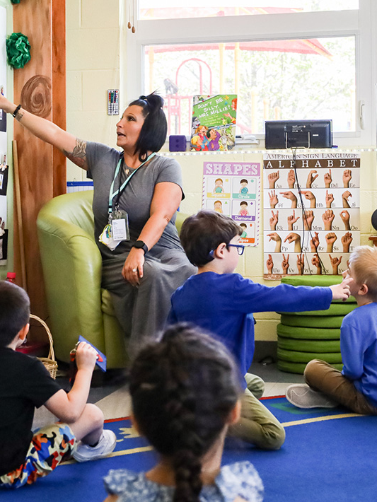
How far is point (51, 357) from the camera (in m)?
3.35
